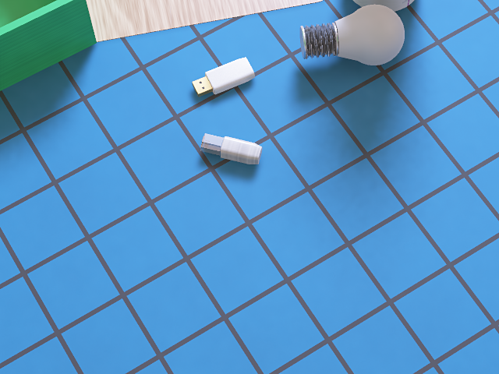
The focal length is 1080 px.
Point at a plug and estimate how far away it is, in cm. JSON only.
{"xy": [224, 77], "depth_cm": 80.7}
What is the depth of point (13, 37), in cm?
76.9
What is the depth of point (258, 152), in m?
0.777
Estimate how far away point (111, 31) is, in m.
0.835
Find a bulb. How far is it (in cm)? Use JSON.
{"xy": [357, 37], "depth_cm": 78.8}
